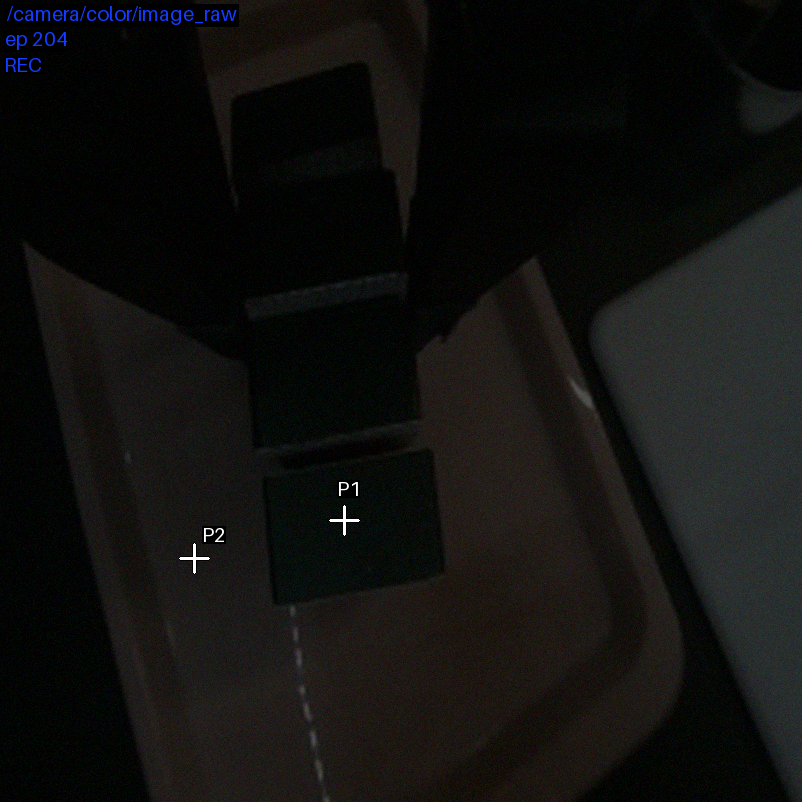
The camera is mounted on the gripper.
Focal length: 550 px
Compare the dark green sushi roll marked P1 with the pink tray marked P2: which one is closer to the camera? the dark green sushi roll
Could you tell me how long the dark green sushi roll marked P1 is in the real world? 31mm
